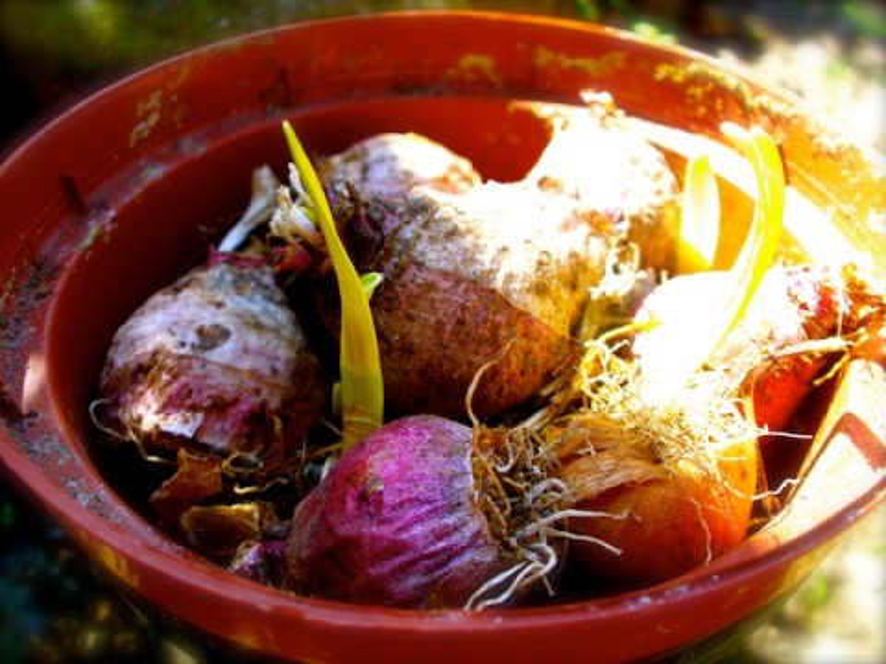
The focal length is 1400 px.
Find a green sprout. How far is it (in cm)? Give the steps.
Pixel: (353, 314)
Edges: (287, 122), (371, 428)
Apparent size = √((371 − 287)² + (428 − 122)²) = 317 px
Actual size ≈ 8.0 cm
Depth = focal length × actual size ÷ apparent size = 1400 × 8.0 ÷ 317 = 35.3 cm
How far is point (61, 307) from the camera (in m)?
0.370
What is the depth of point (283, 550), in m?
0.329
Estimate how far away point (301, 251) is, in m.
0.364
